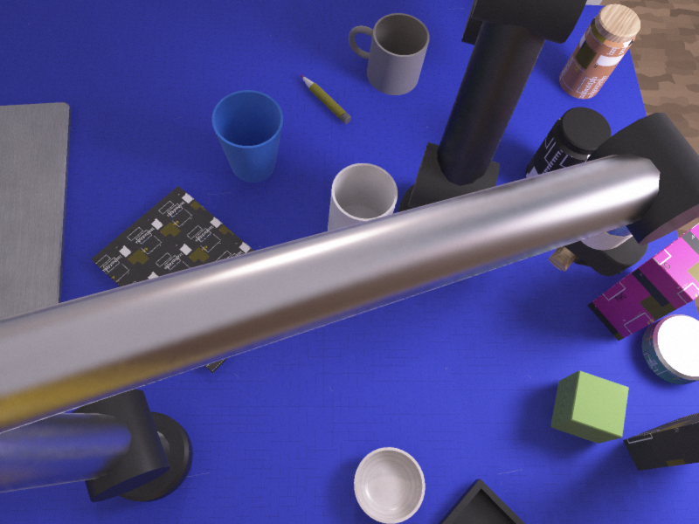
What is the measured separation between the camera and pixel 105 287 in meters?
0.74

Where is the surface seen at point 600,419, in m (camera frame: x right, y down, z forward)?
(0.283, 0.178, 0.668)

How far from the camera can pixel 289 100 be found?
88.0cm

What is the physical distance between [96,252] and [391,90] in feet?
1.57

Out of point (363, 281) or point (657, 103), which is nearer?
point (363, 281)

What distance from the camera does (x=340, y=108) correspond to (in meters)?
0.86

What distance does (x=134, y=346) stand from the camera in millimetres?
292

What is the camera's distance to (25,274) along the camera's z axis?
2.394 feet

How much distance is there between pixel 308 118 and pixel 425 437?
47.6 centimetres

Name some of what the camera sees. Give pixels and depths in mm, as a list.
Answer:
- mug (398,41): 902 mm
- box (652,288): 667 mm
- jar (570,141): 738 mm
- cube (590,407): 672 mm

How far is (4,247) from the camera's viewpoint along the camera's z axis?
74.1cm

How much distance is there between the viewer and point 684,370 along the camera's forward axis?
0.72 meters

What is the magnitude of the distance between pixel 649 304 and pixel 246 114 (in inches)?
21.71

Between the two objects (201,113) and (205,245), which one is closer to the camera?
(205,245)

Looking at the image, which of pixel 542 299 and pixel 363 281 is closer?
pixel 363 281

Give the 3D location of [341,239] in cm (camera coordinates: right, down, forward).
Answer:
(-0.5, -1.3, 34.5)

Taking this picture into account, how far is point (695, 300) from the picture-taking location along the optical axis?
4.867 ft

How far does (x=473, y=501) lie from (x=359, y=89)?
59.4cm
